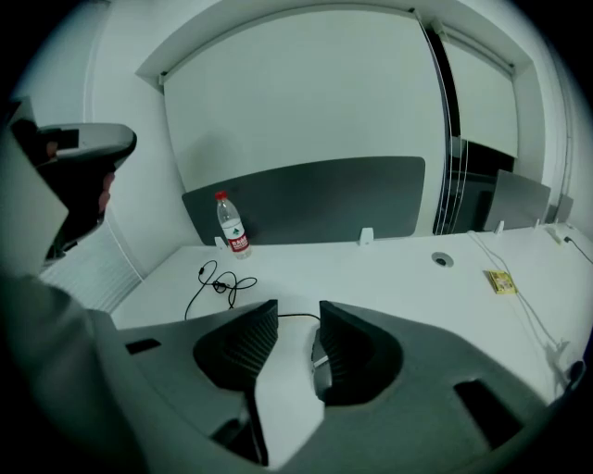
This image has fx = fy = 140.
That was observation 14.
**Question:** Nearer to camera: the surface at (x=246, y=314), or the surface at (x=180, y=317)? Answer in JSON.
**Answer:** {"estimate": "surface at (x=246, y=314)"}

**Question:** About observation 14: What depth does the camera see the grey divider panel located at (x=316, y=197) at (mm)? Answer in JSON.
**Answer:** {"estimate_mm": 363}

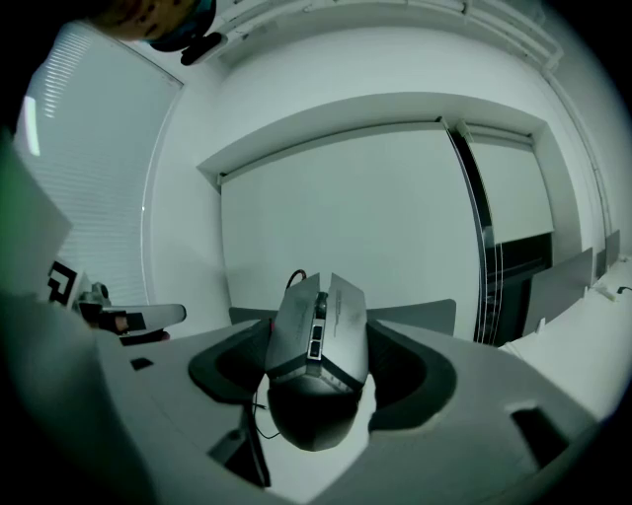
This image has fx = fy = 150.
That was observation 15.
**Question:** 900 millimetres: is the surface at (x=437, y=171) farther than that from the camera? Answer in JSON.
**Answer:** {"estimate": false}

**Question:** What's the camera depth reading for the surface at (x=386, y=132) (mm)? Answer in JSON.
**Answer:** {"estimate_mm": 536}

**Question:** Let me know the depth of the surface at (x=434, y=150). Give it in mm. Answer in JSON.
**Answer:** {"estimate_mm": 477}

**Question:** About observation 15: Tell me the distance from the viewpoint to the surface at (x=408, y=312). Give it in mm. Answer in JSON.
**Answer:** {"estimate_mm": 349}

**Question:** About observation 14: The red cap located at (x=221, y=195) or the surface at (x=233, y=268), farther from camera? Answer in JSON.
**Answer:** {"estimate": "surface at (x=233, y=268)"}

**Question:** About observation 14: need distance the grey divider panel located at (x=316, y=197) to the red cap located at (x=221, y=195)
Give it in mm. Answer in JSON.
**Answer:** {"estimate_mm": 262}

